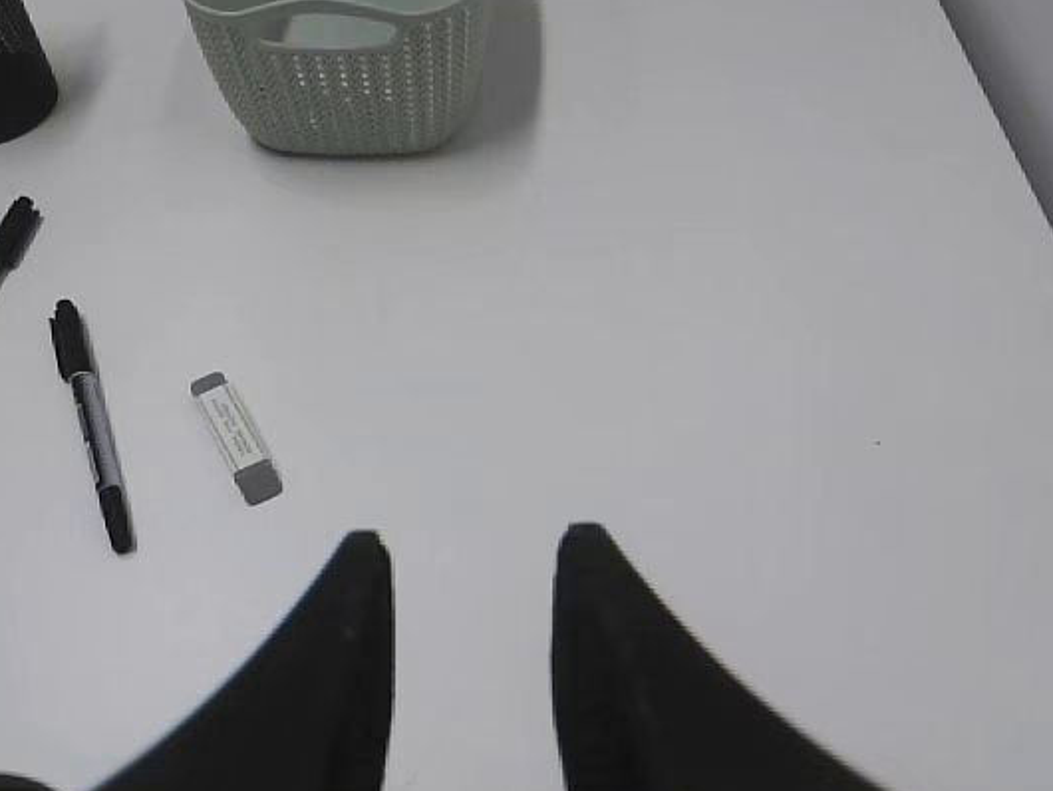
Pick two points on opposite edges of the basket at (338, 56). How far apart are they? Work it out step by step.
True size: about 13.4 cm
Edges: (205, 56), (481, 56)
Size in pixels = 481 - 205 = 276 px
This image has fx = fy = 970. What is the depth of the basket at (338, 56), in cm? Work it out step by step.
Depth = focal length * true size / size in pixels = 970 * 13.4 / 276 = 47.1 cm
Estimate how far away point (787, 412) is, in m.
0.406
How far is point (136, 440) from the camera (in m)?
0.408
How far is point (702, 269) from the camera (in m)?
0.457
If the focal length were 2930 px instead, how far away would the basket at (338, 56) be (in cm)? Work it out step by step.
Depth = focal length * true size / size in pixels = 2930 * 13.4 / 276 = 142.3 cm
